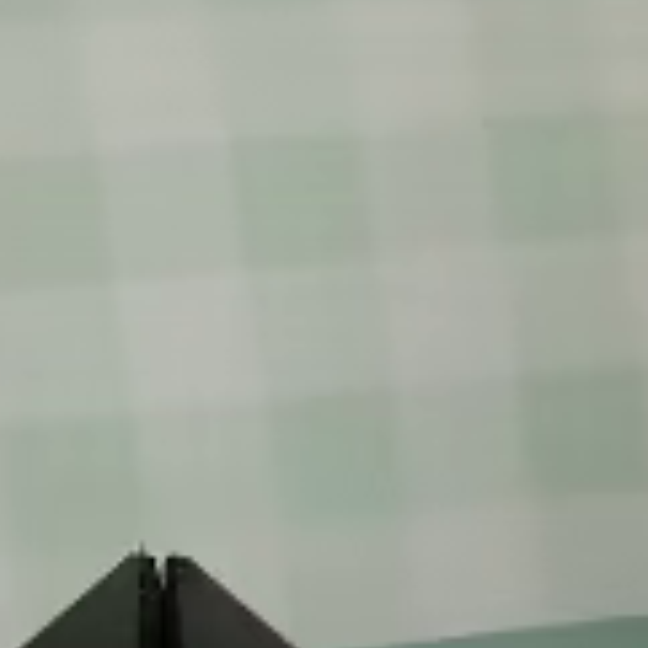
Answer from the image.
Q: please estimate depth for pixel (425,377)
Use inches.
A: 15.1
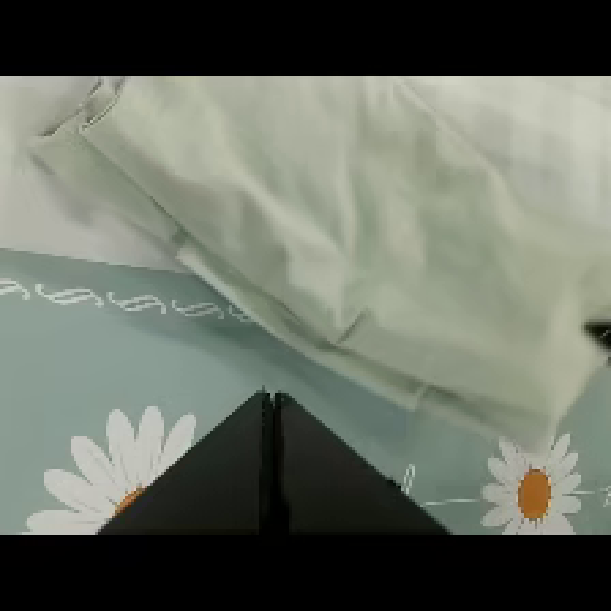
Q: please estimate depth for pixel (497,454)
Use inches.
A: 18.8
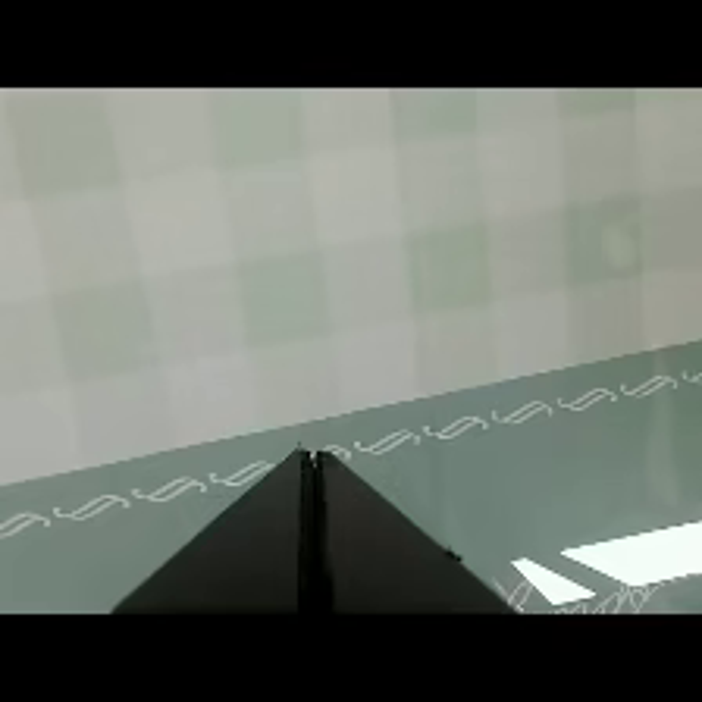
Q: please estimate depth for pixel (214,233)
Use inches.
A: 12.6
